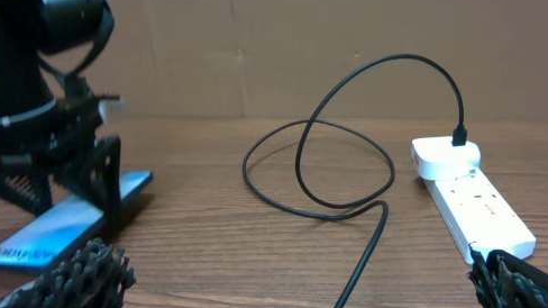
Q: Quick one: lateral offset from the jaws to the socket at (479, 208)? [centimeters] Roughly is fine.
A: 17 cm to the right, more or less.
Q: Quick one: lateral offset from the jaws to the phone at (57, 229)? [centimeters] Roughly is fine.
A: 23 cm to the left, more or less.
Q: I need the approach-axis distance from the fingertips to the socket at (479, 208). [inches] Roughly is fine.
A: 9 in or so.
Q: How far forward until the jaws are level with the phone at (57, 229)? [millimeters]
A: About 195 mm.
